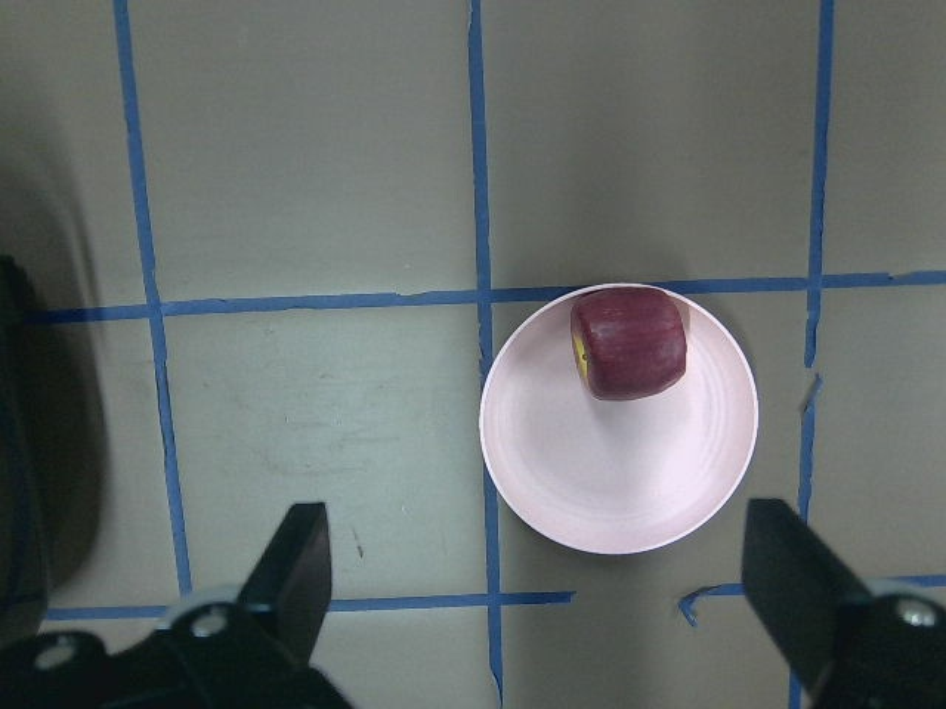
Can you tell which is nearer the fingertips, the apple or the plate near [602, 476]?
apple

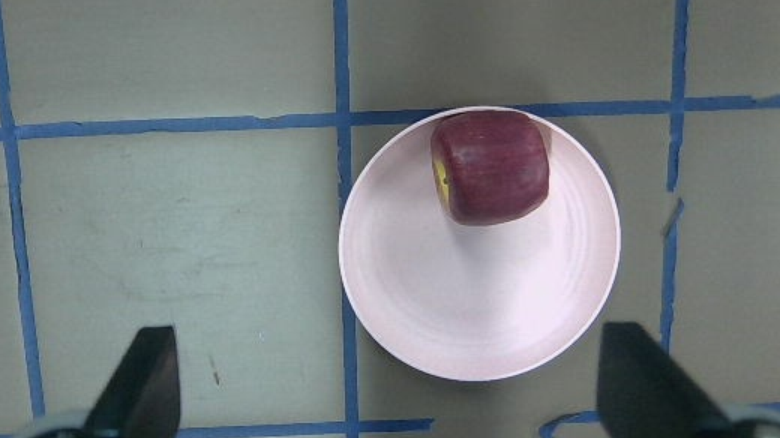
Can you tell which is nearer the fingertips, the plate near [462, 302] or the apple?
apple

